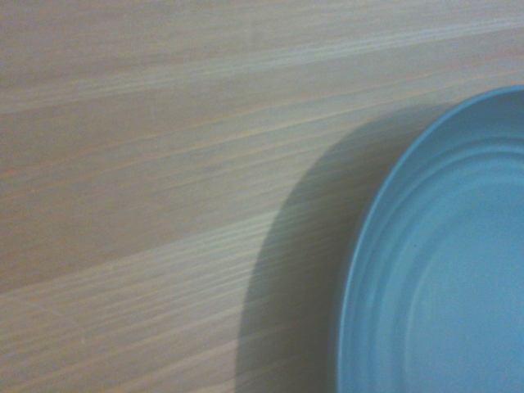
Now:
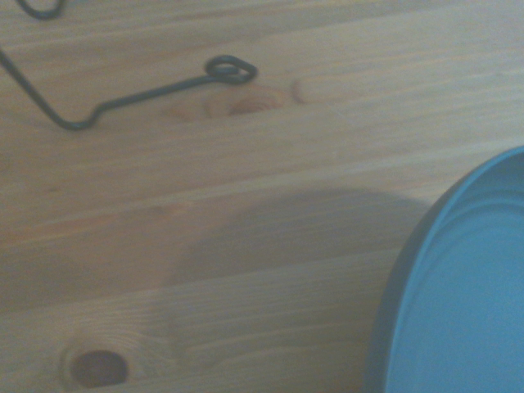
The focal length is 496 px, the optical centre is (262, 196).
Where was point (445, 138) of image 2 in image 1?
[401, 17]
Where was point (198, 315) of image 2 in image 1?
[17, 366]
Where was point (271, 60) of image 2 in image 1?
out of view
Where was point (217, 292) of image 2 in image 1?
[54, 311]
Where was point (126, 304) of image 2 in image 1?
out of view
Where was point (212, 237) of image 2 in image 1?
[29, 198]
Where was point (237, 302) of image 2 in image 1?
[101, 323]
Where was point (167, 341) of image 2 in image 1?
out of view
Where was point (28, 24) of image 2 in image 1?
out of view
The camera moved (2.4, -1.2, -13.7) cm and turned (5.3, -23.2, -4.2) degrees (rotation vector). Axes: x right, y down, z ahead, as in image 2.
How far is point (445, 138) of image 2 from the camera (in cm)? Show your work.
In image 1: (401, 17)
Lens distortion: small
With the camera's turn undone = (401, 17) rotated by (-5.3, 23.2, 4.2) degrees = (667, 53)
Parallax in x = 667 - 445 = 222 px
Pixels from centre = 667 - 262 = 405 px
Depth = (focal length * move right - pixels from centre * move ahead) / parallax = (496 * 2.4 - 405 * (-13.7)) / 222 = (1190.4 - (-5548.5)) / 222 = 6738.9 / 222 = 30.4 cm
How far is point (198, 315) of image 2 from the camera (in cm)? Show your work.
In image 1: (17, 366)
Lens distortion: small
With the camera's turn undone = (17, 366) rotated by (-5.3, 23.2, 4.2) degrees = (219, 387)
Parallax in y = 387 - 315 = 72 px
Pixels from centre = 387 - 196 = 191 px
Depth = (focal length * move down - pixels from centre * move ahead) / parallax = (496 * (-1.2) - 191 * (-13.7)) / 72 = (-595.2 - (-2616.7)) / 72 = 2021.5 / 72 = 28.1 cm
